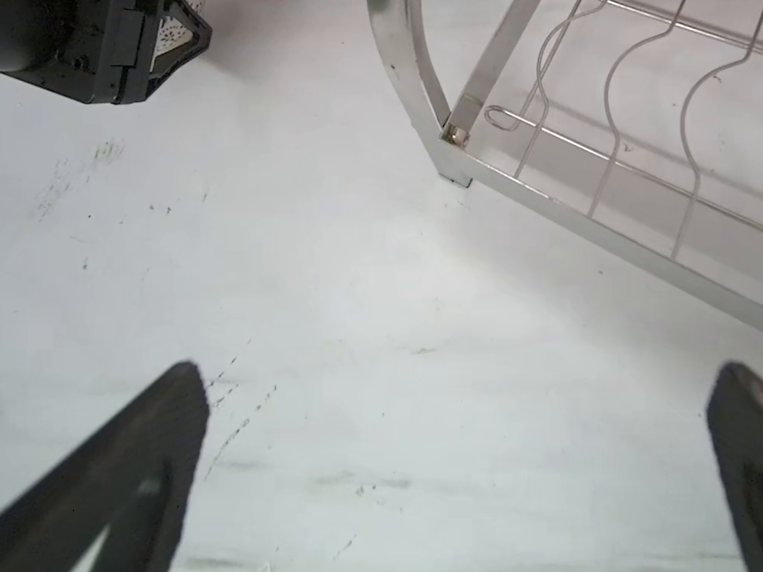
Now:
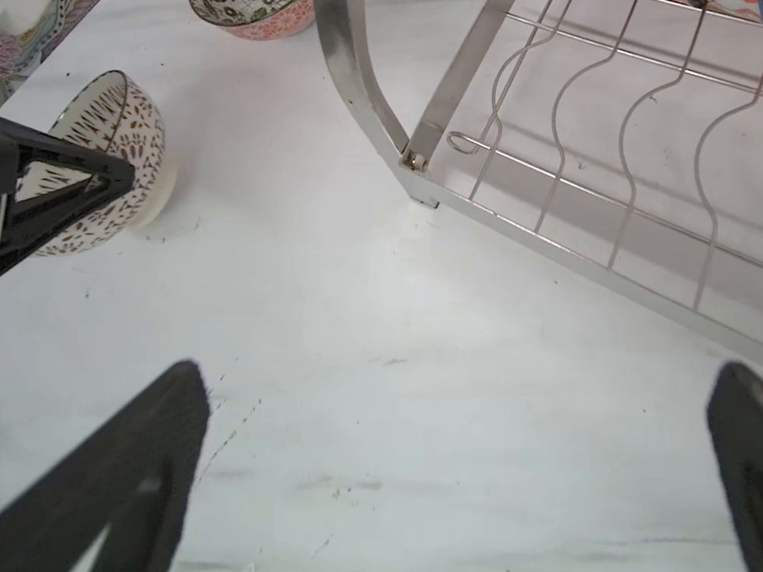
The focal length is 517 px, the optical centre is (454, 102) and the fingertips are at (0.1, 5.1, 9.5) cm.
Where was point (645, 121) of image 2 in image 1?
[707, 103]
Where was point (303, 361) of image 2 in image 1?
[323, 347]
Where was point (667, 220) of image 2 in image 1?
[735, 212]
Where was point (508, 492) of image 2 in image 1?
[548, 497]
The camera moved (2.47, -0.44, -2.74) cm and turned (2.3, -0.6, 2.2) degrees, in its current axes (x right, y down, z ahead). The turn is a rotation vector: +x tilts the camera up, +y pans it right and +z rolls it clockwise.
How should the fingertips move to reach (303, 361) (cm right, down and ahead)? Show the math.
In image 1: (323, 347)
Lens distortion: small
Without the rotation = (323, 347) rotated by (-2.3, 0.6, -2.2) degrees = (336, 377)
Disparity in x = 336 - 303 = 33 px
Pixels from centre = 336 - 454 = -118 px
Depth = (focal length * move right - pixels from centre * move ahead) / disparity = (517 * 2.47 - (-118) * (-2.74)) / 33 = (1276.99 - 323.32) / 33 = 953.67 / 33 = 28.9 cm
Right of the camera: about -8.5 cm
Down from the camera: about 13.6 cm
From the fingertips = (right, down, depth) - fingertips = (-8.5, 13.6, 28.9) - (0.1, 5.1, 9.5) = (-8.6, 8.5, 19.4) cm
Would the fingertips close on that exact spot? no
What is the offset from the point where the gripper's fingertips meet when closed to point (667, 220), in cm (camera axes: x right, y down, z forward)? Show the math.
In image 1: (735, 212)
Lens distortion: small
Without the rotation = (735, 212) rotated by (-2.3, 0.6, -2.2) degrees = (749, 223)
Disparity in x = 749 - 667 = 82 px
Pixels from centre = 749 - 454 = 295 px
Depth = (focal length * move right - pixels from centre * move ahead) / disparity = (517 * 2.47 - 295 * (-2.74)) / 82 = (1276.99 - (-808.3)) / 82 = 2085.29 / 82 = 25.4 cm
Right of the camera: about 10.5 cm
Down from the camera: about 5.5 cm
From the fingertips = (right, down, depth) - fingertips = (10.5, 5.5, 25.4) - (0.1, 5.1, 9.5) = (10.4, 0.4, 15.9) cm
Would the fingertips close on that exact spot? no
